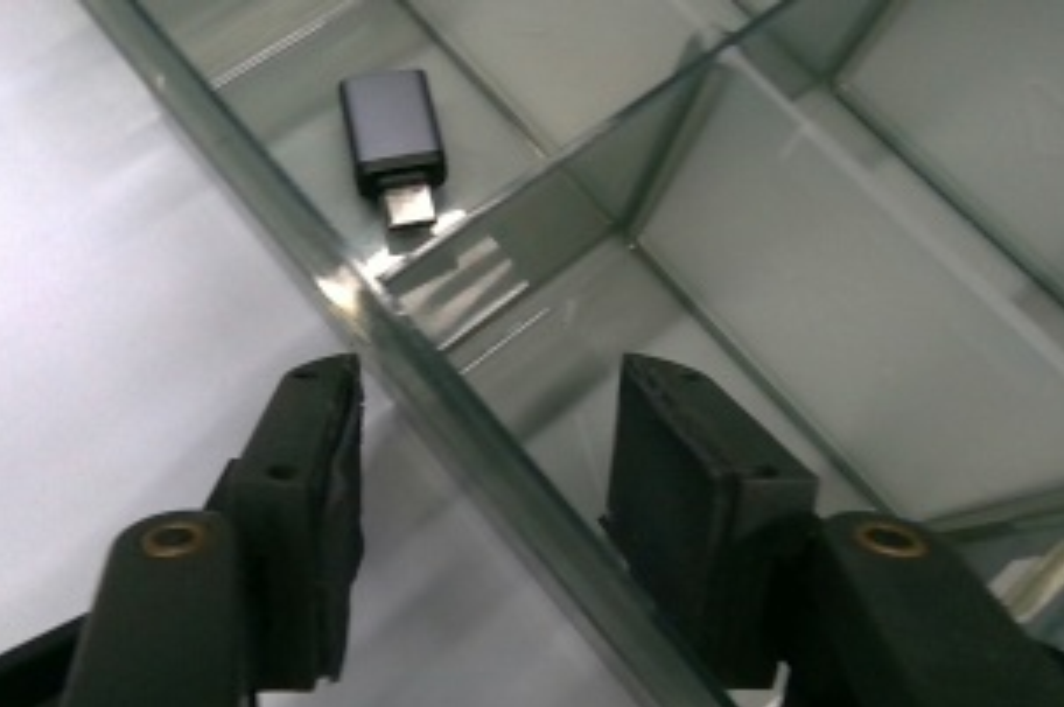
Operator: Tell me how wide the small dark USB adapter is. Reply in plain English.
Robot: Maybe 0.013 m.
Operator: What's the span of the small dark USB adapter along its longest direction? Reply in plain English.
Robot: Maybe 0.026 m.
